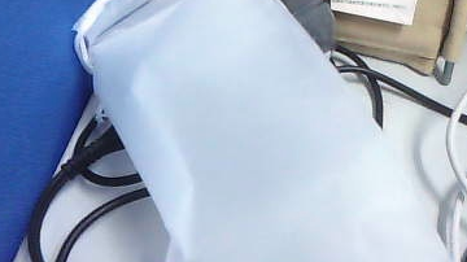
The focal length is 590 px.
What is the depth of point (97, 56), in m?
0.293
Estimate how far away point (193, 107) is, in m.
0.243
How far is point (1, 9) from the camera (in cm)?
23.8
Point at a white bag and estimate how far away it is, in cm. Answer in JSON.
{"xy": [271, 175], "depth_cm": 21.7}
